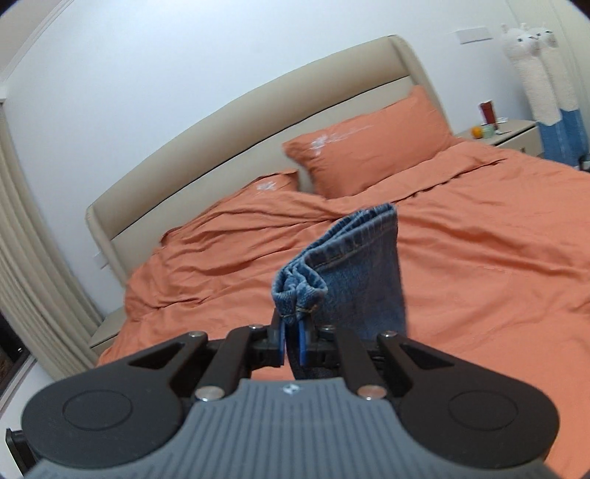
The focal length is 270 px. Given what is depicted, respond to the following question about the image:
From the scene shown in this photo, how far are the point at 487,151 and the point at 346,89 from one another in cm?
69.2

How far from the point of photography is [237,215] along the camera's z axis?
969 millimetres

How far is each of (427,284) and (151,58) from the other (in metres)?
1.561

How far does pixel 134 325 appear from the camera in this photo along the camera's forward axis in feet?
3.205

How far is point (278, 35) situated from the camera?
3.429 ft

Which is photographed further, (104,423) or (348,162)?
(348,162)

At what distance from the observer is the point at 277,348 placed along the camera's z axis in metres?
0.093

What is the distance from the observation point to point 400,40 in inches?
38.94

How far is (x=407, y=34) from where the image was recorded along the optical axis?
3.410ft

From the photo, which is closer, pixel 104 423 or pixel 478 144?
pixel 104 423

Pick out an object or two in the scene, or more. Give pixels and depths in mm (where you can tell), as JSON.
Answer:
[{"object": "pants", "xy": [353, 272]}, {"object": "beige padded headboard", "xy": [229, 147], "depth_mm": 1178}, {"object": "nightstand", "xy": [507, 137], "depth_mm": 957}]

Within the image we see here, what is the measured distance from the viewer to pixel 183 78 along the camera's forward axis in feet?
3.617

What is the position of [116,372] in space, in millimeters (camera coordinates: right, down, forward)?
(-47, 33, 57)

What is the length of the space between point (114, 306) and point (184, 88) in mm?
1454

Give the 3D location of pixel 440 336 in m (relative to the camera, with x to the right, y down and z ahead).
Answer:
(0.220, 0.130, 0.353)

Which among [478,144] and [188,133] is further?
[188,133]

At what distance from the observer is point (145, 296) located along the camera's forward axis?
3.369 feet

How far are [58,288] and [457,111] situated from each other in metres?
2.603
